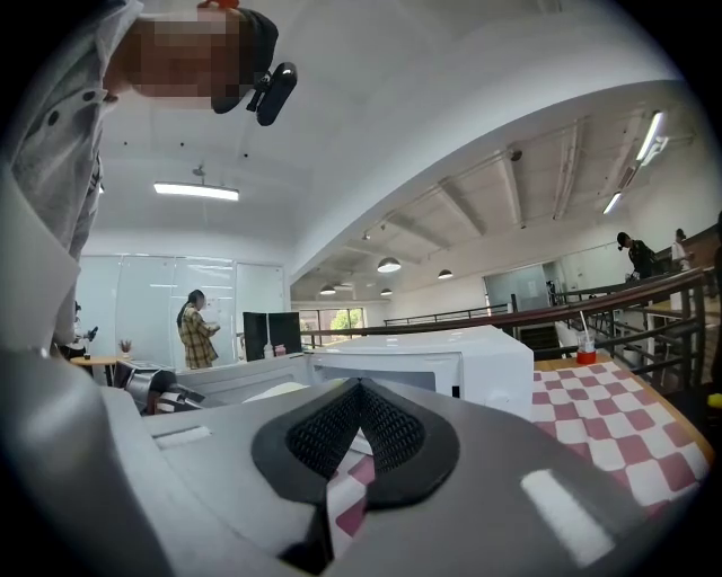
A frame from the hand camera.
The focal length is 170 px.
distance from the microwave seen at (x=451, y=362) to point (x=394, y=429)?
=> About 0.211 meters.
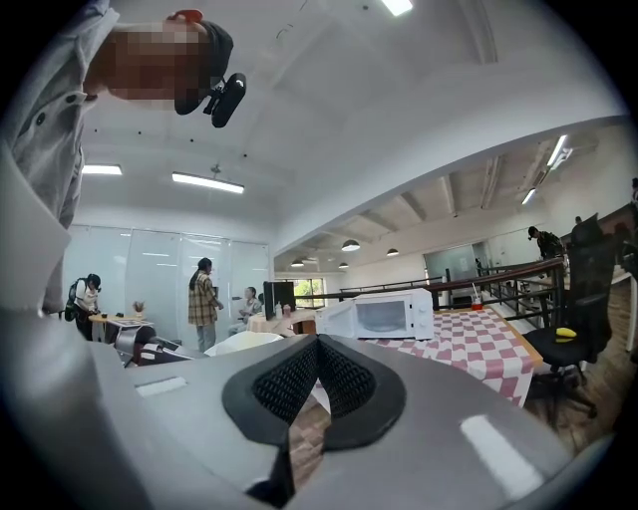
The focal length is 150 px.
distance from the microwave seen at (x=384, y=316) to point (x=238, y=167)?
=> About 3.378 meters.
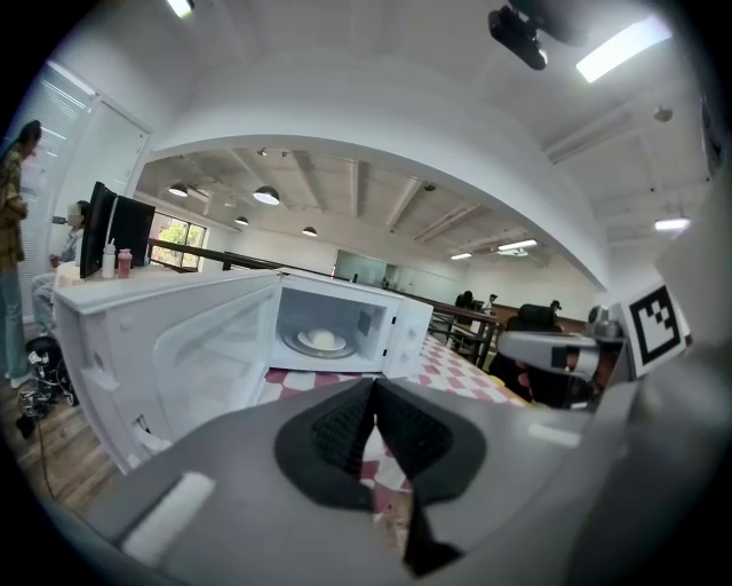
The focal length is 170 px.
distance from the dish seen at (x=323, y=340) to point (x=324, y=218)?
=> About 5.120 meters.
